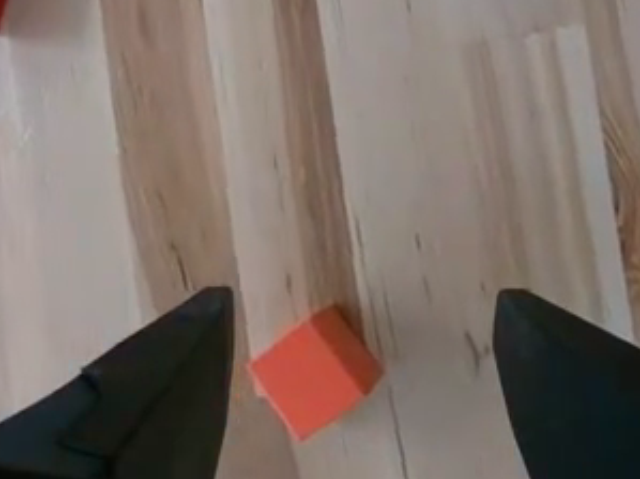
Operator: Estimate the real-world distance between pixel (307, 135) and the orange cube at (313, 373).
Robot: 8.2 cm
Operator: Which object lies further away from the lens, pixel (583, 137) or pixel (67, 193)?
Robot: Pixel (67, 193)
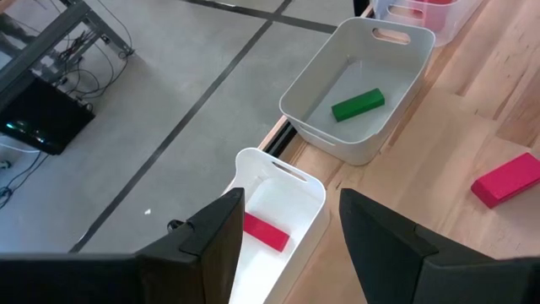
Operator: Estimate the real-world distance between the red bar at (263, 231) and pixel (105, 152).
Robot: 214.2 cm
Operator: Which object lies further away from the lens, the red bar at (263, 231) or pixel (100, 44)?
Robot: Pixel (100, 44)
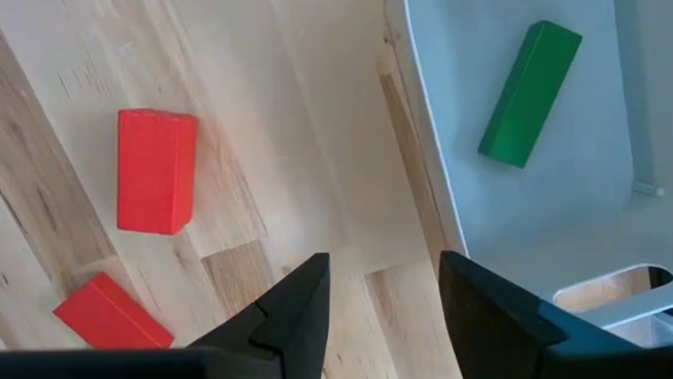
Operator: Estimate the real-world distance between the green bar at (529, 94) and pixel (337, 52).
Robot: 10.8 cm
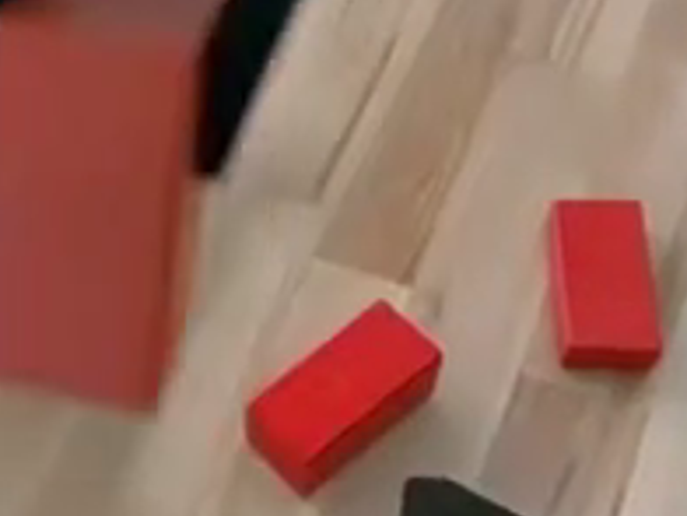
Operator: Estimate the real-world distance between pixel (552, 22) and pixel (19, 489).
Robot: 28.6 cm
